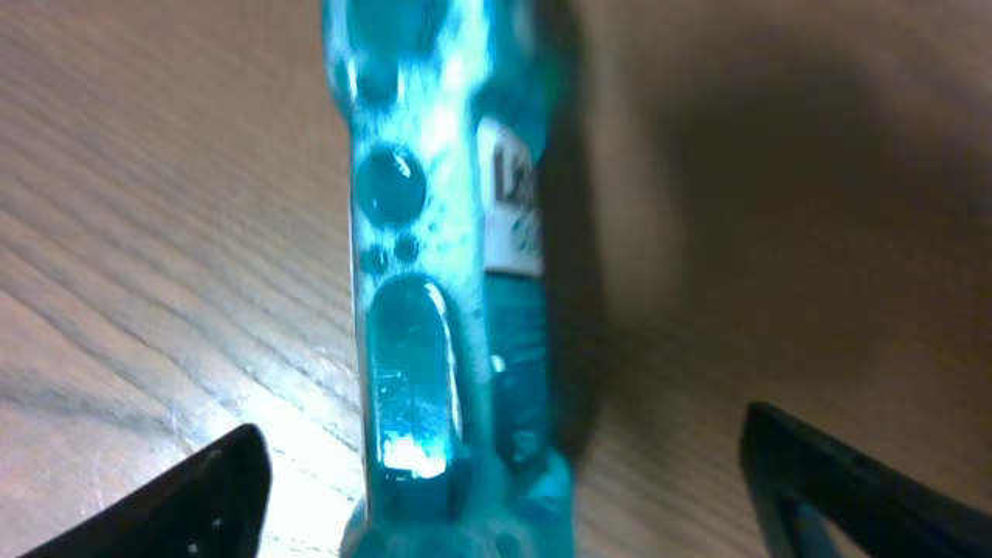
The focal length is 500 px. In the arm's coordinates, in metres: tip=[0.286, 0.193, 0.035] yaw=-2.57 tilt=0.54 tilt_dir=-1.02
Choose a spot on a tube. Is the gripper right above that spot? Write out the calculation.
Tube: at (442, 295)
Where the gripper would land: (490, 461)
Gap right in the picture ~ -0.008 m
Gap up in the picture ~ 0.030 m
Picture right, in the arm's axes = (cos(yaw), sin(yaw)) = (cos(-2.57), sin(-2.57)) = (-0.841, -0.541)
Picture up, in the arm's axes = (-sin(yaw), cos(yaw)) = (0.541, -0.841)
Move = gap right * picture right + gap up * picture up = -0.008 * (-0.841, -0.541) + 0.030 * (0.541, -0.841) = (0.023, -0.021) m
Target = tip + move = (0.286, 0.193) + (0.023, -0.021) = (0.309, 0.172) m
Length of the move = sqrt(0.023**2 + (-0.021)**2) = 0.031 m
Lined up (within 0.02 m)? 0.031 >= 0.02, so no
